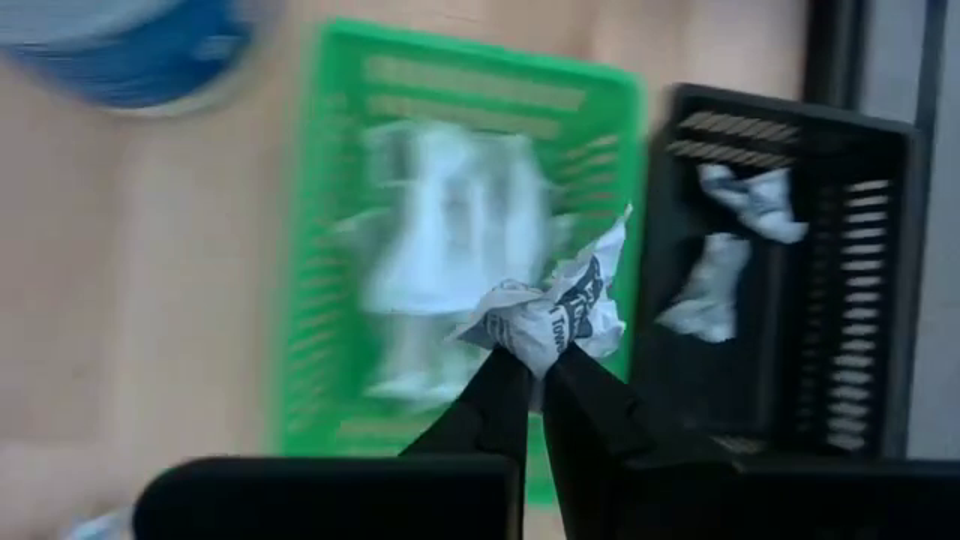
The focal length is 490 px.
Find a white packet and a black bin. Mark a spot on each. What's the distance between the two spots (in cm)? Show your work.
White packet: pixel (701, 314), depth ≈ 22.5 cm
Black bin: pixel (798, 387), depth ≈ 22.8 cm
Difference in the image plane ≈ 5.9 cm
Depth difference = 22.8 − 22.5 = 0.3 cm
Total distance = √(difference in the image plane² + depth difference²) = √(5.9² + 0.3²) = 5.9 cm
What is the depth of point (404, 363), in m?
0.17
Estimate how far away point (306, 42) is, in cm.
20.4
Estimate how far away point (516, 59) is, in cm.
16.4
